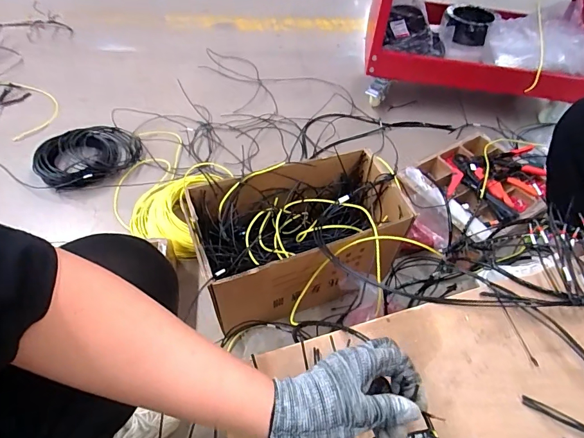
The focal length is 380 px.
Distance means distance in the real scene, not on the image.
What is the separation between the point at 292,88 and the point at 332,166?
0.597 m

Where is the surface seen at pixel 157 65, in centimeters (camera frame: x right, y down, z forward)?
(-45.9, -52.6, 130.4)

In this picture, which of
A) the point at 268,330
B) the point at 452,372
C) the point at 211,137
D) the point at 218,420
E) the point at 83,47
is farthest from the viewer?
the point at 83,47

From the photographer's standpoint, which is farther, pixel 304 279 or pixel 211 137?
pixel 211 137

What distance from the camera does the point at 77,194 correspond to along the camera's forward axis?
3.187 feet

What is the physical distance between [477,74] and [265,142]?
26.46 inches

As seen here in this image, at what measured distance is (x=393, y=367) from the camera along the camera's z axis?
0.325m

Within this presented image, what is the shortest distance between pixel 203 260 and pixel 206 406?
1.174 feet

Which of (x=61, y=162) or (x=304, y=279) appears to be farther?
(x=61, y=162)

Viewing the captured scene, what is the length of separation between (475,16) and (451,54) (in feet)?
0.663

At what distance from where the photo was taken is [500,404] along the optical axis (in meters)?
0.466

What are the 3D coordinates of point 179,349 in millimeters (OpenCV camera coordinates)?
(-84, 98, 285)

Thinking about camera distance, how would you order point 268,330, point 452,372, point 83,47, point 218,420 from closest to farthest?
1. point 218,420
2. point 452,372
3. point 268,330
4. point 83,47

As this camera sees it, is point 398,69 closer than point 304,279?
No

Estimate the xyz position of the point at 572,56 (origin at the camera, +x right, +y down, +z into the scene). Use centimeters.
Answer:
(81.8, -47.3, 111.0)

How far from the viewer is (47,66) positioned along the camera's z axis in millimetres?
1289

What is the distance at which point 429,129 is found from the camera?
1214 millimetres

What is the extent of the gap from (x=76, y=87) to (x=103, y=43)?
26.9cm

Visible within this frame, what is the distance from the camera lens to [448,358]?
49.4 cm

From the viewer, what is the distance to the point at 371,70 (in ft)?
3.846

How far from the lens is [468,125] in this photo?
122.3 cm

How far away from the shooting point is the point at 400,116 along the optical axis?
4.241 ft

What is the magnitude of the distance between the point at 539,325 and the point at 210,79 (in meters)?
1.189
